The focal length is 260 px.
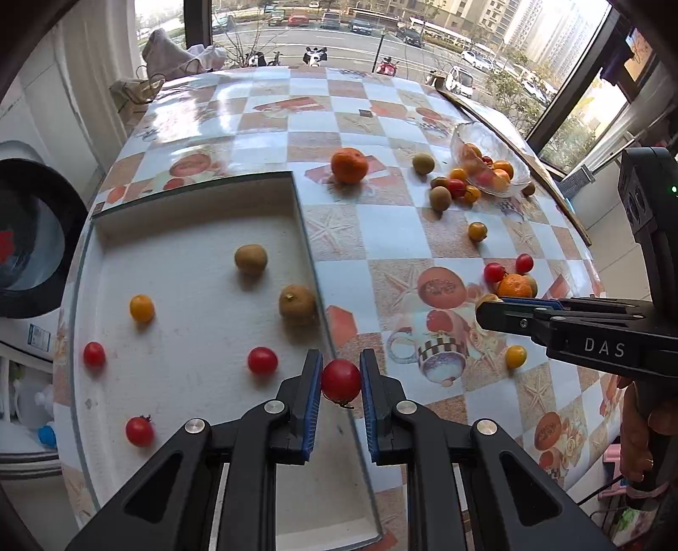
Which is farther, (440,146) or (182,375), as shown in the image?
(440,146)

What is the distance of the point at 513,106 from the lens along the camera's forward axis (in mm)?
1970

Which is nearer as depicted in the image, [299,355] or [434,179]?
[299,355]

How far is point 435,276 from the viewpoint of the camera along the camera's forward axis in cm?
23.1

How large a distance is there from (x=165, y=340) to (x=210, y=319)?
42 millimetres

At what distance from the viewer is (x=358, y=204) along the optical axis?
24.9 centimetres

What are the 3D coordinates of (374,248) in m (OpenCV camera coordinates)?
(0.029, -0.037, 0.231)

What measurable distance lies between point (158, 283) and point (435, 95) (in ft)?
1.896

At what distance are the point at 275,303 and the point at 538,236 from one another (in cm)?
36.0

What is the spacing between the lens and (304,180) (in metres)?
0.252

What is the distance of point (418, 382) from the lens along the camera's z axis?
19.1 centimetres

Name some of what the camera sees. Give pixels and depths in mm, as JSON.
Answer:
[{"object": "red cherry tomato", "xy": [340, 380], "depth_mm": 113}, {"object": "shallow white tray", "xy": [191, 237], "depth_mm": 202}, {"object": "yellow tomato", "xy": [141, 309], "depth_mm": 155}]

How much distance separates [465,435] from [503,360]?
0.600ft

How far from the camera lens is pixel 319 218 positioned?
0.236m

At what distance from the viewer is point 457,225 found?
10.39 inches

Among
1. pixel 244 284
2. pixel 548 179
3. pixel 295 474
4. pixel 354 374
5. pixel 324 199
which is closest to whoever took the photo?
pixel 354 374

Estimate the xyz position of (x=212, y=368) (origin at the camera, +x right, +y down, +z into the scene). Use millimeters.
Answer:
(-92, 56, 164)

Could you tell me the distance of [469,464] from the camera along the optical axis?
60mm
